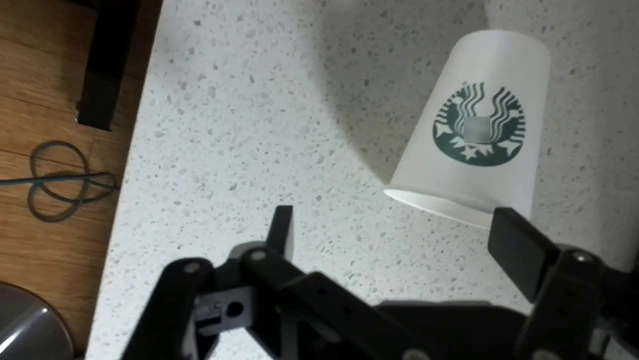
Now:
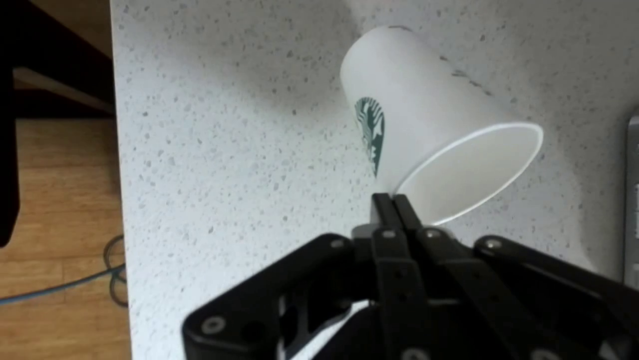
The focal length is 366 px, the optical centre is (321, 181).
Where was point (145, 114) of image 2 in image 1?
[197, 23]
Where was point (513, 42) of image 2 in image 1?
[598, 86]
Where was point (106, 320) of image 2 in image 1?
[14, 228]
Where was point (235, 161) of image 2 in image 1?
[286, 116]
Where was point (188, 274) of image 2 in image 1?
[191, 230]
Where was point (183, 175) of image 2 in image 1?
[220, 113]
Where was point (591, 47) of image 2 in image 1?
out of view
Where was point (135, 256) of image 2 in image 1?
[134, 193]
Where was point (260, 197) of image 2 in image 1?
[299, 166]
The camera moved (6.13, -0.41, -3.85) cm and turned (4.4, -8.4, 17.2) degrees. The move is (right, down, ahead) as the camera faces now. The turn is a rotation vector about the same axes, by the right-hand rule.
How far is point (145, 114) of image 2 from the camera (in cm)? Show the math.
In image 1: (197, 23)
Lens distortion: small
With the camera's turn undone = (197, 23) rotated by (-4.4, 8.4, -17.2) degrees = (222, 94)
Shift in x = 222 - 145 = 77 px
Pixels from centre = 222 - 321 = -99 px
Depth = (focal length * move right - pixels from centre * move ahead) / shift = (366 * 6.13 - (-99) * (-3.85)) / 77 = (2243.58 - 381.15) / 77 = 1862.43 / 77 = 24.2 cm
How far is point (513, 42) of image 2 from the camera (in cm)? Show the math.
In image 1: (598, 86)
Lens distortion: small
With the camera's turn undone = (598, 86) rotated by (-4.4, 8.4, -17.2) degrees = (640, 12)
Shift in x = 640 - 513 = 127 px
Pixels from centre = 640 - 321 = 319 px
Depth = (focal length * move right - pixels from centre * move ahead) / shift = (366 * 6.13 - 319 * (-3.85)) / 127 = (2243.58 - (-1228.15)) / 127 = 3471.73 / 127 = 27.3 cm
